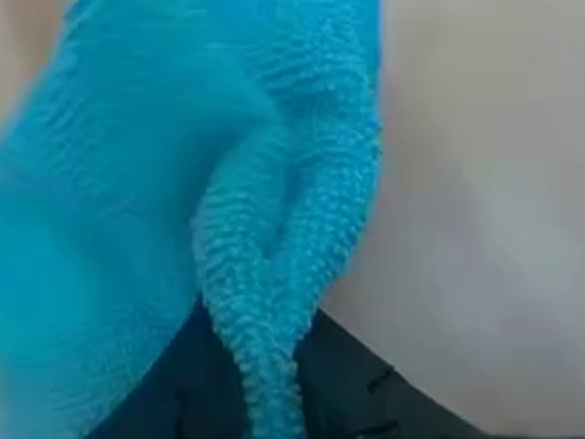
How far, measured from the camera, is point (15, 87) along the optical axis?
0.16m

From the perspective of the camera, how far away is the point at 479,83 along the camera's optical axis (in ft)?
0.50

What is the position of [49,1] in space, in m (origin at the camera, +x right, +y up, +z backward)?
(-0.066, 0.060, -0.168)

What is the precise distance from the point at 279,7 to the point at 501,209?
0.201 ft

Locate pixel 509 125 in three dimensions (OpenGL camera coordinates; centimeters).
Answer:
(4.5, 2.0, -14.8)

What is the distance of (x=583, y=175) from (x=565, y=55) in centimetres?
2.8

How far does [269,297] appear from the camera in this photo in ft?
0.32

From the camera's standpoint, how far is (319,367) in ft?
0.26

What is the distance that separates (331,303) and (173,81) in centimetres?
5.6

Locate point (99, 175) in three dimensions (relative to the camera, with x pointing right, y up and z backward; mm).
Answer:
(-38, 9, -124)

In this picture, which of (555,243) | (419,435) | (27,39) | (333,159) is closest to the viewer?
(419,435)

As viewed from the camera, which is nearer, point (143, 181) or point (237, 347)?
point (237, 347)

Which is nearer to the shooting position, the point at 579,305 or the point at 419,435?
the point at 419,435

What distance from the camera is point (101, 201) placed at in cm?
12.5

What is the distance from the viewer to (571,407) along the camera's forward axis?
0.13m

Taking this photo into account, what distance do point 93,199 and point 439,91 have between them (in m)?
0.08

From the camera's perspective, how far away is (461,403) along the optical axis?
5.14 inches

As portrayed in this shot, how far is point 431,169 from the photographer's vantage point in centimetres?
14.6

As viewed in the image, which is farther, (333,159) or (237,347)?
(333,159)

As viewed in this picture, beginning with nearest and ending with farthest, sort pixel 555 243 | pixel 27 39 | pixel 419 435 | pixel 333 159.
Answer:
1. pixel 419 435
2. pixel 333 159
3. pixel 555 243
4. pixel 27 39

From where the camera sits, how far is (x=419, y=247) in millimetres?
141

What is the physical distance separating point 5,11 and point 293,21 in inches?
3.65
